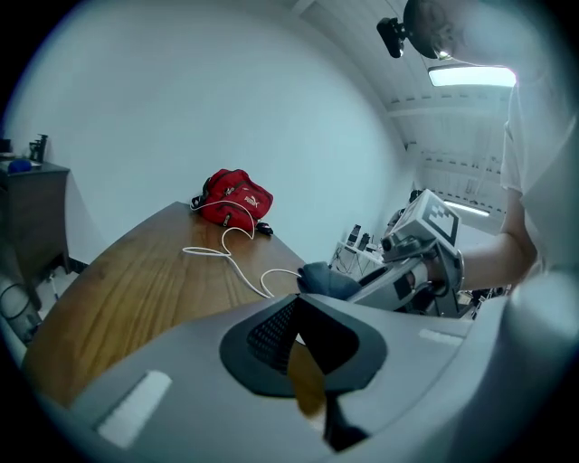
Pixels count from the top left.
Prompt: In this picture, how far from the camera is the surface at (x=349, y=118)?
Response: Depth: 110.0 cm.

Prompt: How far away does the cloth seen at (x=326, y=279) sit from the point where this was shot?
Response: Somewhere near 13.4 cm.

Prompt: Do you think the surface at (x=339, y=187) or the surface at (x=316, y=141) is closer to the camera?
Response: The surface at (x=316, y=141), by the look of it.

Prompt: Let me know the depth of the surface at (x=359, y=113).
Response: Looks like 114.5 cm.

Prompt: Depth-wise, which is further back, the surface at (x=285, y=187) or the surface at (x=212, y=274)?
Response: That's the surface at (x=285, y=187).

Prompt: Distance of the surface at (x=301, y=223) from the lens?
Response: It's 118.9 cm away.

